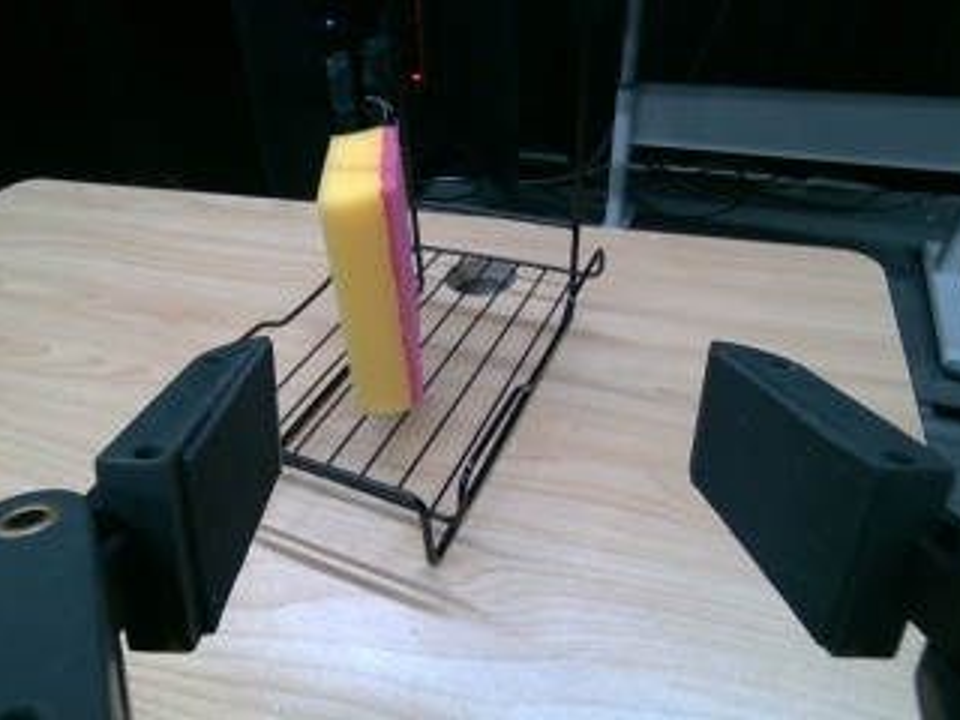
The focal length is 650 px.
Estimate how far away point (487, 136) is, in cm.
173.6
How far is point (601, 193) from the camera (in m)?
1.90
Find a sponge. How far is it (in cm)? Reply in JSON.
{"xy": [361, 199], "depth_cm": 23.8}
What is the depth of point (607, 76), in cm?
164.7
